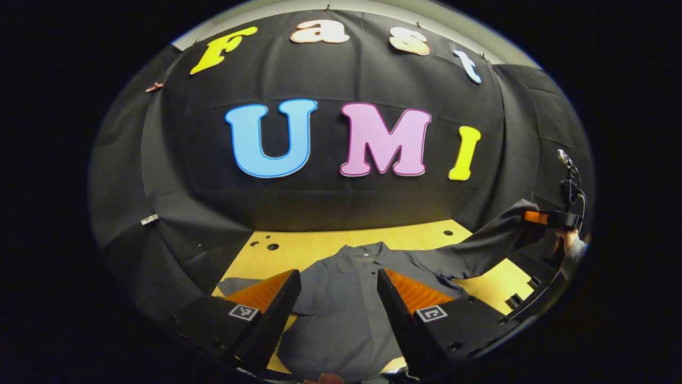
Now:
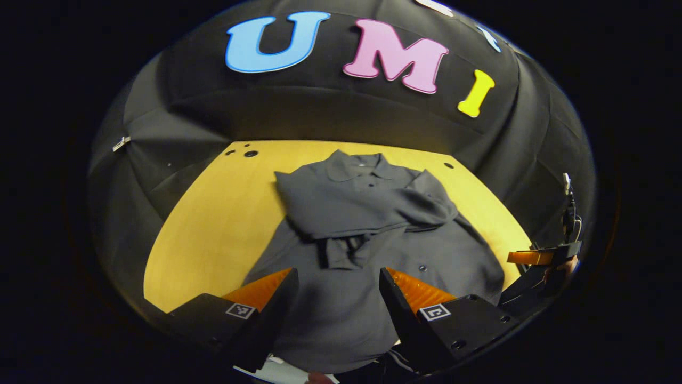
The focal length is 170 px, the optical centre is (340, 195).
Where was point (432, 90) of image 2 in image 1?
[422, 171]
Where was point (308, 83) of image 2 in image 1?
[312, 186]
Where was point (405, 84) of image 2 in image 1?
[396, 173]
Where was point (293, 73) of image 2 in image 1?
[297, 178]
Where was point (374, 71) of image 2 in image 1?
[367, 167]
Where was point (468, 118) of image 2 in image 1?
[460, 182]
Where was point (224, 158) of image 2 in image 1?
[250, 249]
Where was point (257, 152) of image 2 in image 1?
[278, 246]
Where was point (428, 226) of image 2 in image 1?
hidden
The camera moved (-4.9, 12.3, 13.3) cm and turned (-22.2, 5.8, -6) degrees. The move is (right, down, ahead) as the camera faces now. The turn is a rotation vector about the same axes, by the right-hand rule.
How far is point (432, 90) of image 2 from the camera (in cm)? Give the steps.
Same point in image 1: (422, 171)
Lens distortion: too large to triangulate
Depth ≈ 44.9 cm
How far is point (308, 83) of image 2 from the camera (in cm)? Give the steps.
Same point in image 1: (312, 186)
Lens distortion: too large to triangulate
Depth ≈ 43.4 cm
